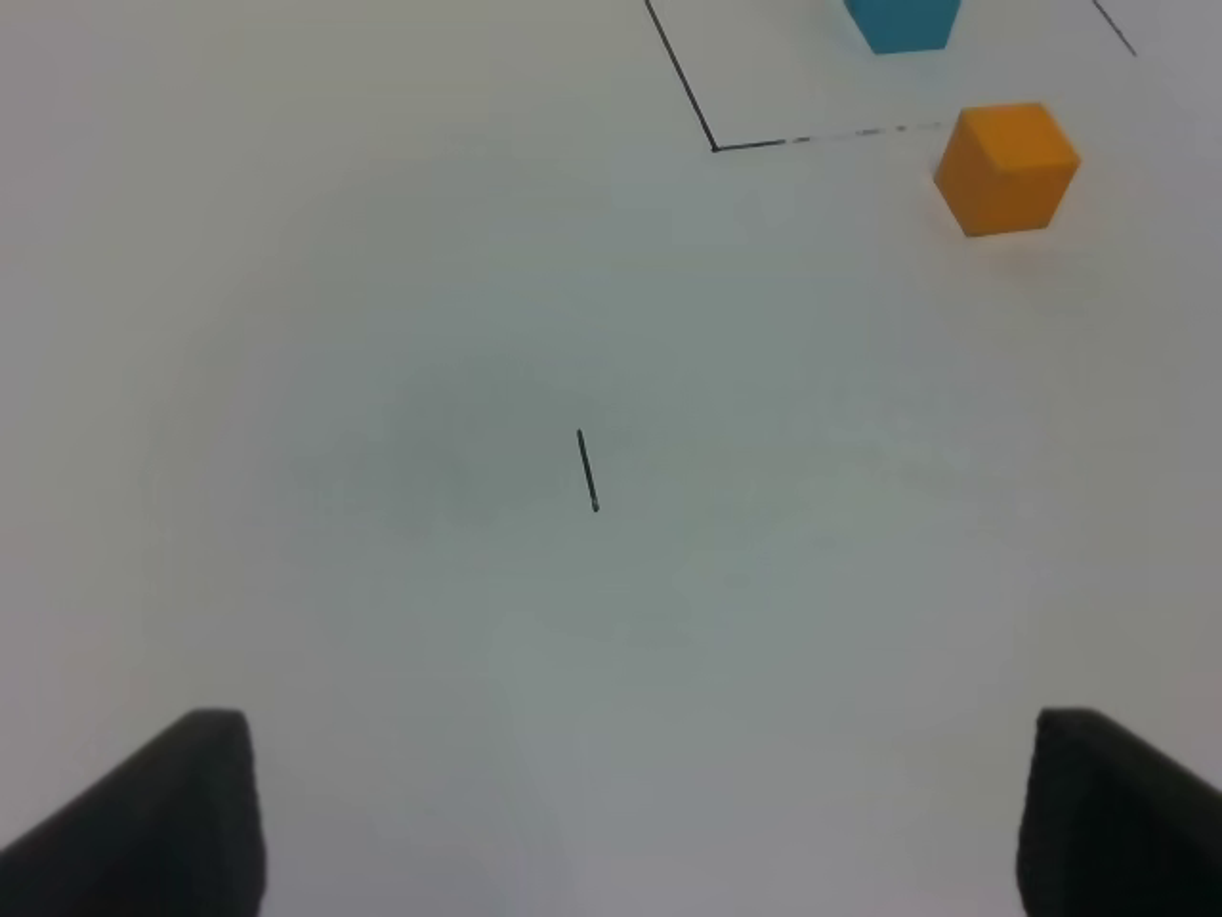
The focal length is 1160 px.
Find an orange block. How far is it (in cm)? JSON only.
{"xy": [1007, 167], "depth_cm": 49.5}
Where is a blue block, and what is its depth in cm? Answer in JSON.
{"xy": [898, 27], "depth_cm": 58.1}
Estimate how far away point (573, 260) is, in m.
0.50
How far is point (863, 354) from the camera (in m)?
0.48
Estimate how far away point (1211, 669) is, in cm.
40.3
